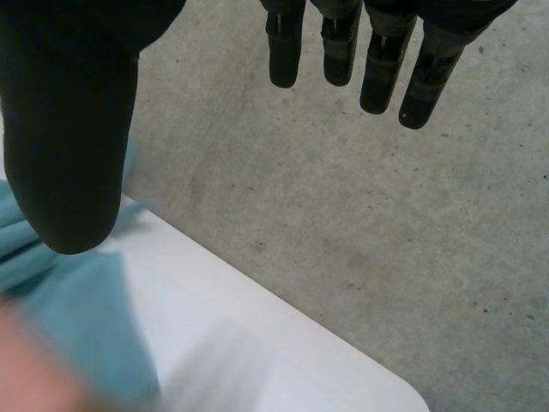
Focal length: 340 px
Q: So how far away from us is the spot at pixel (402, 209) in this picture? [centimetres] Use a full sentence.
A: The camera's distance to the spot at pixel (402, 209) comes out to 64 cm.
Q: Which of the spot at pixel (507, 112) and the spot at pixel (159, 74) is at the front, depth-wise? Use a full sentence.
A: Between the spot at pixel (507, 112) and the spot at pixel (159, 74), the one closer to the camera is the spot at pixel (507, 112).
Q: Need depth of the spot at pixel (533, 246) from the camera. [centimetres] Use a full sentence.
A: Relative to the camera, the spot at pixel (533, 246) sits at a depth of 60 cm.
